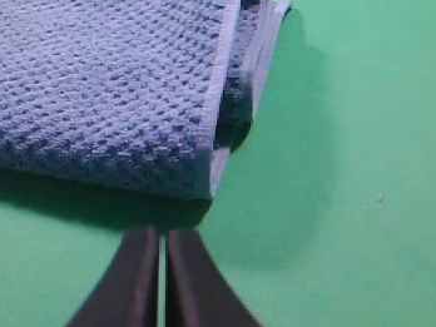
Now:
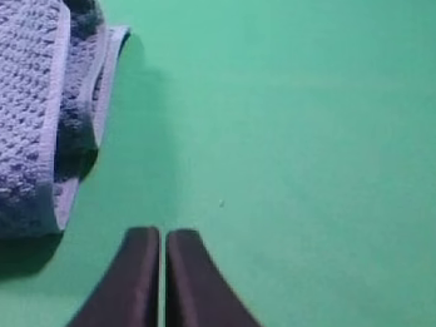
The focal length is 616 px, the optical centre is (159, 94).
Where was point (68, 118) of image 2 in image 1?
[229, 86]
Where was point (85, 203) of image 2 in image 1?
[235, 175]
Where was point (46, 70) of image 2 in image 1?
[214, 35]
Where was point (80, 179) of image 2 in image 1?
[231, 150]
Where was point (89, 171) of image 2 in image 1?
[241, 143]
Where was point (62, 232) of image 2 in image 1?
[212, 199]
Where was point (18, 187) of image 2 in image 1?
[177, 148]
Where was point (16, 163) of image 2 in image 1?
[178, 124]
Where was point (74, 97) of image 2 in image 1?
[237, 65]
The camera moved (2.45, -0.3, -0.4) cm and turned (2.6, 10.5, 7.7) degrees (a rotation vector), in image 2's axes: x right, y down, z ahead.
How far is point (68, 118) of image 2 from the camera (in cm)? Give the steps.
Match in image 1: (229, 86)
Lens distortion: small
With the camera's turn undone = (229, 86) rotated by (-2.6, -10.5, -7.7) degrees = (116, 112)
Parallax in x = 116 - 68 = 48 px
Pixels from centre = 116 - 159 = -43 px
Depth = (focal length * move right - pixels from centre * move ahead) / parallax = (616 * 2.45 - (-43) * (-0.4)) / 48 = (1509.2 - 17.2) / 48 = 1492 / 48 = 31.1 cm
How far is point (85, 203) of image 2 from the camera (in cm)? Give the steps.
Match in image 1: (235, 175)
Lens distortion: small
With the camera's turn undone = (235, 175) rotated by (-2.6, -10.5, -7.7) degrees = (134, 200)
Parallax in x = 134 - 85 = 49 px
Pixels from centre = 134 - 159 = -25 px
Depth = (focal length * move right - pixels from centre * move ahead) / parallax = (616 * 2.45 - (-25) * (-0.4)) / 49 = (1509.2 - 10) / 49 = 1499.2 / 49 = 30.6 cm
